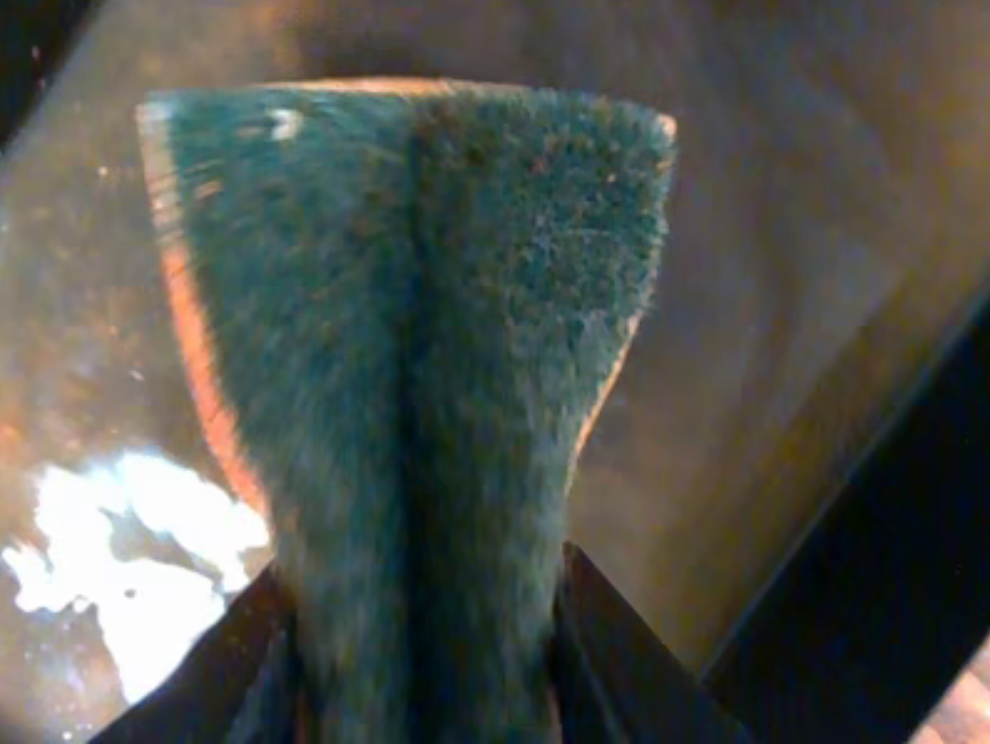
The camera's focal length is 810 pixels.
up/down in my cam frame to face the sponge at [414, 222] Up
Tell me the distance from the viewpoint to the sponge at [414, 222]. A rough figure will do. About 3 inches
